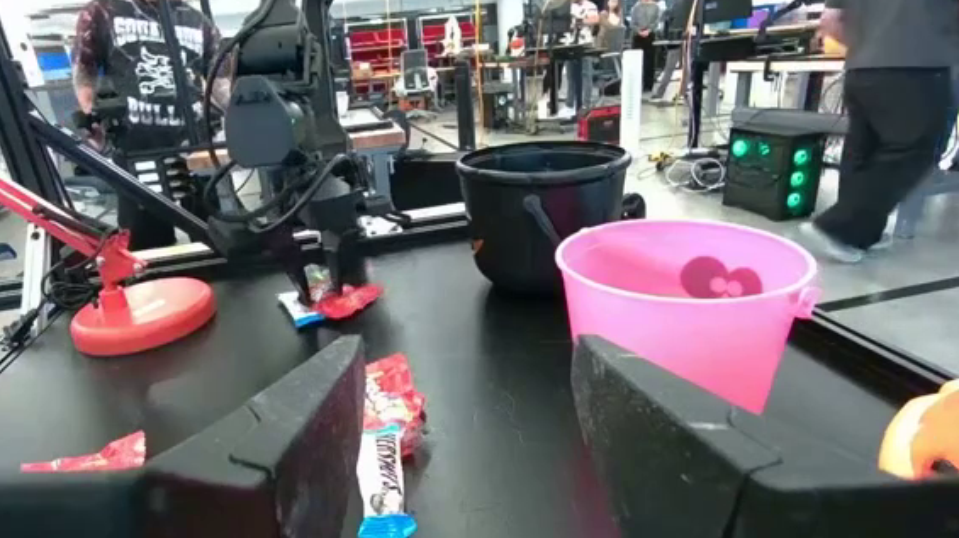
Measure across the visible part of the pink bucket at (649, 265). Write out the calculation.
Physical size ≈ 14.1 cm
Opposite edges: (564, 241), (789, 334)
Size in pixels = √((789 − 564)² + (334 − 241)²) = 243 px
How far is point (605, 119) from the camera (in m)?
4.656
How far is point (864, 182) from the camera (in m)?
2.373
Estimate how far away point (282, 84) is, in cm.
49.3
